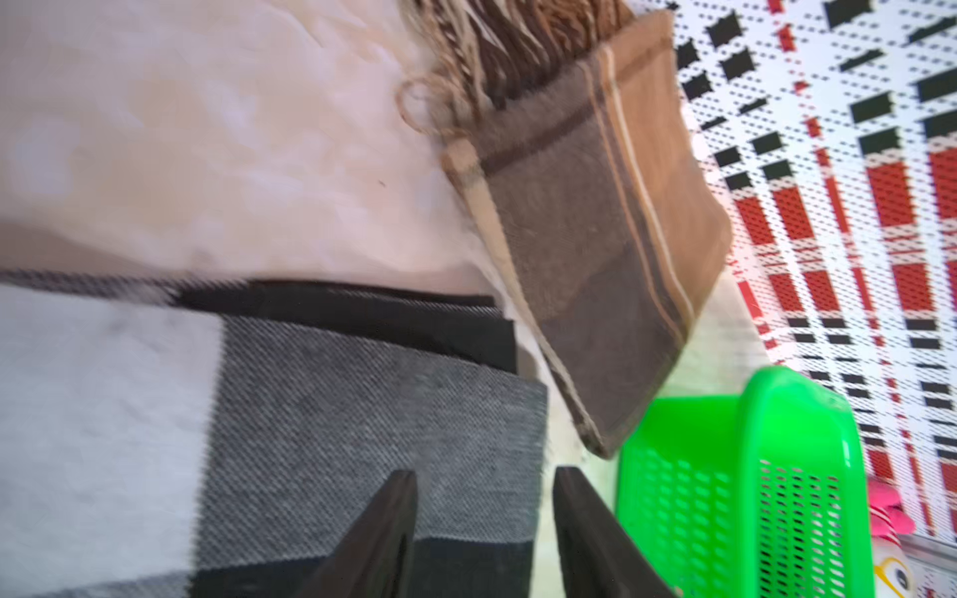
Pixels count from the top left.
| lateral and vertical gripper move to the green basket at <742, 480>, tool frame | Right by 5.4 in, then down by 2.9 in. |
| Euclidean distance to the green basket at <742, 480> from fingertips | 6.4 in. |
